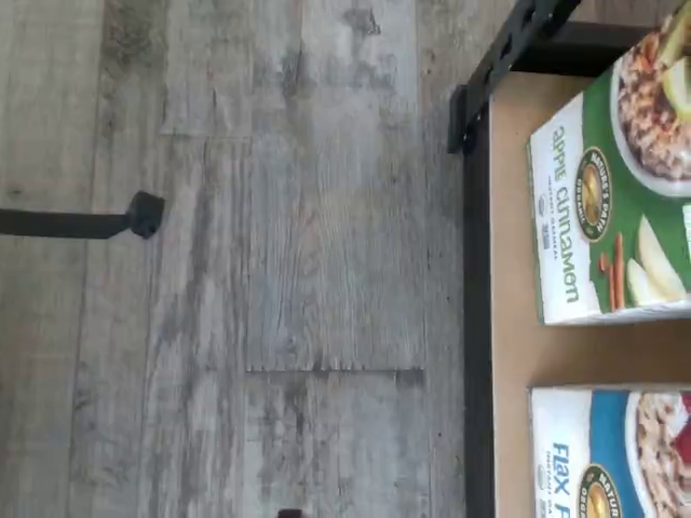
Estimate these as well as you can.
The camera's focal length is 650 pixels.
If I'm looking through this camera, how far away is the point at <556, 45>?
I'd estimate 406 millimetres.
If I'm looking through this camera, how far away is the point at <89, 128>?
I'd estimate 491 millimetres.
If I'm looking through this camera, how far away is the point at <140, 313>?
I'd estimate 469 millimetres.
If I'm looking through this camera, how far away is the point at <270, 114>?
I'd estimate 506 millimetres.
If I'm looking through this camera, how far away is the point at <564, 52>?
I'd estimate 412 millimetres.
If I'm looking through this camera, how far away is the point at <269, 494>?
I'd estimate 454 millimetres.
